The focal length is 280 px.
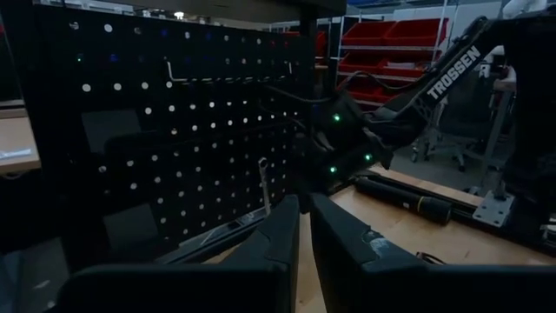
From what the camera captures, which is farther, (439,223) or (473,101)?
(473,101)

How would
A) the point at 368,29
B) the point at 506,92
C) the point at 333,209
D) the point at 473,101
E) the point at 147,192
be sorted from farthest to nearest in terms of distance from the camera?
the point at 368,29 > the point at 473,101 > the point at 506,92 > the point at 147,192 > the point at 333,209

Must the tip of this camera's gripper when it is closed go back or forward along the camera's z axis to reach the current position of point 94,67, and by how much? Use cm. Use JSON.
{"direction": "forward", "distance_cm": 20.3}

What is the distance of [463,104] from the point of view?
10.179ft

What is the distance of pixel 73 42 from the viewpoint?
295mm

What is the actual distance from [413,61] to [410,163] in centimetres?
119.0

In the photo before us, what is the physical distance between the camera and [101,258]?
360 mm

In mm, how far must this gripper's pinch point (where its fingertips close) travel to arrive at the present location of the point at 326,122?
323

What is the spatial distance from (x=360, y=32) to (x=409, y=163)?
1773 mm

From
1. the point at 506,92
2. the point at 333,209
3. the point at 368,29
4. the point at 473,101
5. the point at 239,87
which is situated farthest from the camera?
the point at 368,29

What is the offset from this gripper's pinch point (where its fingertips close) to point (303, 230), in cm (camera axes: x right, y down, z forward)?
(3.7, 12.4, 45.1)

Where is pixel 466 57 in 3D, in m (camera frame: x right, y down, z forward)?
(0.276, -0.149, 0.409)

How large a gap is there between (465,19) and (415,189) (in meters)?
3.777

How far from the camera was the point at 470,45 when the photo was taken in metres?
0.405

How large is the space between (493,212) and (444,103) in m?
3.104

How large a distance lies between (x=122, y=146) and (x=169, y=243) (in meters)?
0.167

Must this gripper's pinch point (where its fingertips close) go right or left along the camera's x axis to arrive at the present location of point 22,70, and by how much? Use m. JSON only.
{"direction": "left", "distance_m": 0.262}

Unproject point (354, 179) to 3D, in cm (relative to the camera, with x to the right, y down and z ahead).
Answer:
(20.5, 5.5, 76.6)

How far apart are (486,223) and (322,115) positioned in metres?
0.438

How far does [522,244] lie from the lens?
538mm

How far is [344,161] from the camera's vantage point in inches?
17.27

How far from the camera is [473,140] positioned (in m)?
3.135

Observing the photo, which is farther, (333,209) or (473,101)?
(473,101)

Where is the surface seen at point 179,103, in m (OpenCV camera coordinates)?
(-0.141, -0.078, 0.393)

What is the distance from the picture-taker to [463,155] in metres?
3.285

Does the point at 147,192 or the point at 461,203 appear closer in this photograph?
the point at 147,192

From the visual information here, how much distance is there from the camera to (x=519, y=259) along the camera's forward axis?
1.632 ft
